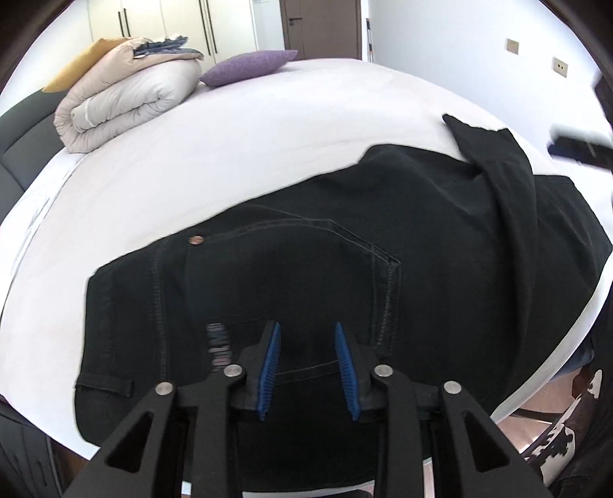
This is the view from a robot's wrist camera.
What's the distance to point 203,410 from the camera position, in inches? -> About 2.0 in from the camera.
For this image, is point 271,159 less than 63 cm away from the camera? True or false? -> true
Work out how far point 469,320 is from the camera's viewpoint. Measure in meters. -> 0.123 m, roughly.
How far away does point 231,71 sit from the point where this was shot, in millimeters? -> 737 mm.
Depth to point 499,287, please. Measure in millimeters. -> I'd say 130 mm.
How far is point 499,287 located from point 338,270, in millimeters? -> They're about 123 mm apart.
